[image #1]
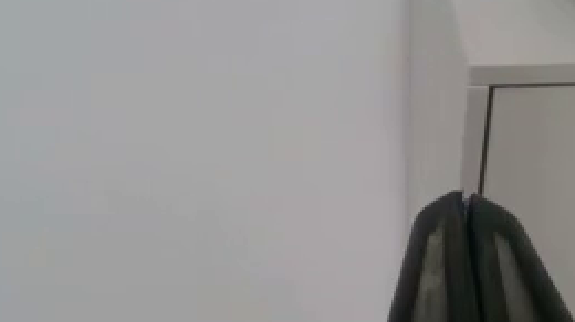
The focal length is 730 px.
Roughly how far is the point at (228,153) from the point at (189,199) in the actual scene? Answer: 6.7 cm
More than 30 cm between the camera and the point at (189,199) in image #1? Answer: yes
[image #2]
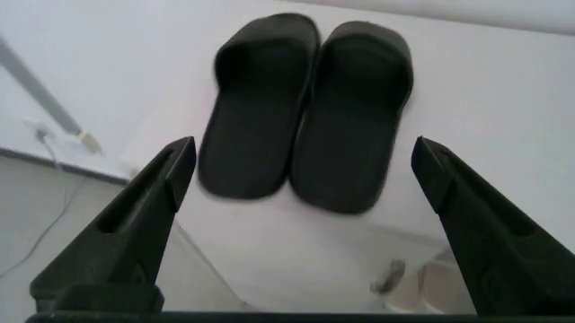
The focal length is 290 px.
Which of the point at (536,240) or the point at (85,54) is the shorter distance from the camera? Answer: the point at (536,240)
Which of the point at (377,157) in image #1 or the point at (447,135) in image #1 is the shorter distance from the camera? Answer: the point at (447,135) in image #1
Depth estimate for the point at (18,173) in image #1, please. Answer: 68.2 cm
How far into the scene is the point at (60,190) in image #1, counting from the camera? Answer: 69.3 cm
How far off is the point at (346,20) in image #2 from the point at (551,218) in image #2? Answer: 29.4 cm
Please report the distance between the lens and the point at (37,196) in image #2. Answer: 111.4 cm
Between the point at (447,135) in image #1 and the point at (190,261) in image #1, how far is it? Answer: 44.5 cm
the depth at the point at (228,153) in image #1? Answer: 65.8 cm
